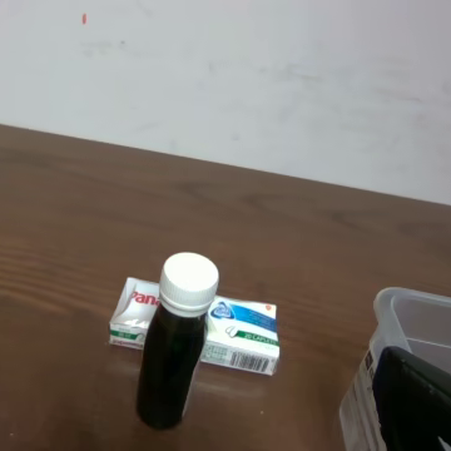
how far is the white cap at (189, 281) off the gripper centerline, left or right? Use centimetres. Estimate: 1.0 cm right.
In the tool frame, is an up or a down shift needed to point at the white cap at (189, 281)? To aim directly at the white cap at (189, 281), the end effector must shift, in its own frame, down.
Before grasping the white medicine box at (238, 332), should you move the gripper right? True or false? True
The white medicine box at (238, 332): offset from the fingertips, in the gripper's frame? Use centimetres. Go 4.8 cm right, 12.1 cm down and 15.4 cm forward.
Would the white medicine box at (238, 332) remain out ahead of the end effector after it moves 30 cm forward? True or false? False
